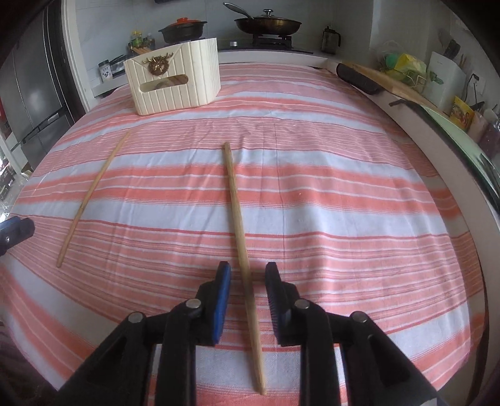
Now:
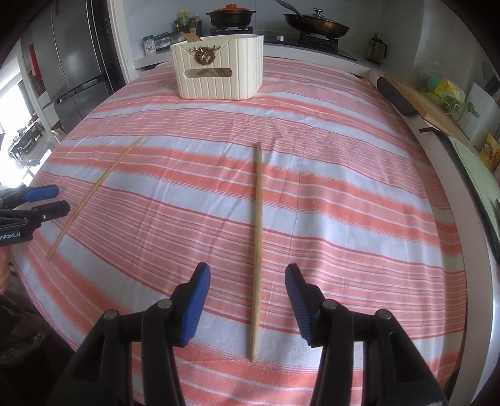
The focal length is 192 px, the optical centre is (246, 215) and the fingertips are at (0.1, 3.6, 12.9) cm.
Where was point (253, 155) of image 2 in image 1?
[222, 157]
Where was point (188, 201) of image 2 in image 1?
[157, 219]
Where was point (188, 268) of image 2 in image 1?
[167, 297]
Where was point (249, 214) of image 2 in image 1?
[228, 221]
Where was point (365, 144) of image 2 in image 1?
[339, 127]
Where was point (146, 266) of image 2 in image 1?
[120, 303]
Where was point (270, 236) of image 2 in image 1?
[258, 242]
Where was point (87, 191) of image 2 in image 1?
[53, 227]
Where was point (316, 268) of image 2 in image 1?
[320, 266]
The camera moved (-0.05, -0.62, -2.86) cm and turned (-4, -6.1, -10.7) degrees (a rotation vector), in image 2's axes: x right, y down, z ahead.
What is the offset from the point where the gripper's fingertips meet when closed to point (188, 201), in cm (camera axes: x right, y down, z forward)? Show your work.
Match in image 1: (157, 219)
Lens distortion: small
With the camera's turn undone = (157, 219) rotated by (4, 6.1, 10.7) degrees = (182, 192)
Shift in y = 192 - 201 = -9 px, too small to triangulate
Depth by eye ~ 19.0 cm
Right of the camera ~ -5.9 cm
Down from the camera ~ -1.4 cm
From the fingertips = (right, down, depth) - fingertips = (-5.9, -1.4, 19.0) - (0.1, 3.6, 12.9) = (-6.0, -5.0, 6.1) cm
Would the fingertips close on that exact spot? no
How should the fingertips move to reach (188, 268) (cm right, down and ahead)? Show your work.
Match in image 1: (167, 297)
Lens distortion: too large to triangulate
Depth by eye ~ 15.3 cm
Right of the camera ~ -4.9 cm
Down from the camera ~ 4.4 cm
From the fingertips = (right, down, depth) - fingertips = (-4.9, 4.4, 15.3) - (0.1, 3.6, 12.9) = (-5.0, 0.8, 2.4) cm
Would the fingertips close on that exact spot? no
